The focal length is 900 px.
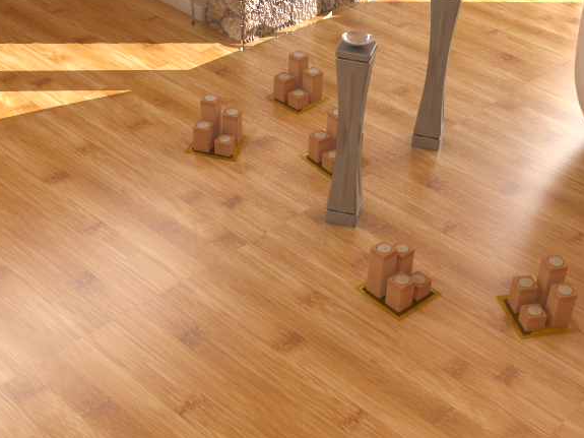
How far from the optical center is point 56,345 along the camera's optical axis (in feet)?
6.09

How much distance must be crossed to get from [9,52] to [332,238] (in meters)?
1.33

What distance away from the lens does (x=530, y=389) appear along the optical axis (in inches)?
70.2

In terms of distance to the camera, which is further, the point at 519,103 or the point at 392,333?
the point at 519,103

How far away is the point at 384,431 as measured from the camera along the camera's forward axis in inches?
66.4

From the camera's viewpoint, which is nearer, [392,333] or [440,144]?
[392,333]

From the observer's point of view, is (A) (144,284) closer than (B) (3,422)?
No

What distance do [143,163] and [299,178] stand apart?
412 millimetres

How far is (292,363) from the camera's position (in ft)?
6.00

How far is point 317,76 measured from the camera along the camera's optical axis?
2.65 meters

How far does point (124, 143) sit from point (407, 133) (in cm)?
79

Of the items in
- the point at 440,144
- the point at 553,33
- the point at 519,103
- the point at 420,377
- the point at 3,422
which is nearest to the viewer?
the point at 3,422

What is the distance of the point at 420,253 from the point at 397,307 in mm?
224

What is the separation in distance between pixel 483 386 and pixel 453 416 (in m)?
0.11

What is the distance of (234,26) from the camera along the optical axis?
2935 mm

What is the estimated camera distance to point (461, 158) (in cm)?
248

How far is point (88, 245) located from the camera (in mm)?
2122

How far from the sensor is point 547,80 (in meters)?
2.87

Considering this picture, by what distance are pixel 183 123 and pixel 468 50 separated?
3.43 ft

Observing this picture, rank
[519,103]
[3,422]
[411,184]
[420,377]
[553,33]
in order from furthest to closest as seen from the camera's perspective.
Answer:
[553,33] > [519,103] > [411,184] > [420,377] > [3,422]

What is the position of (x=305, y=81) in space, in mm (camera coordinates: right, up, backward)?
(40, 402, -2673)

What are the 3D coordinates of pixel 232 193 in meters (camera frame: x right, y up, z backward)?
(-0.15, 0.06, -2.31)

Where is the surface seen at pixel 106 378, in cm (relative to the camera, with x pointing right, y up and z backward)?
(-37, -31, -178)
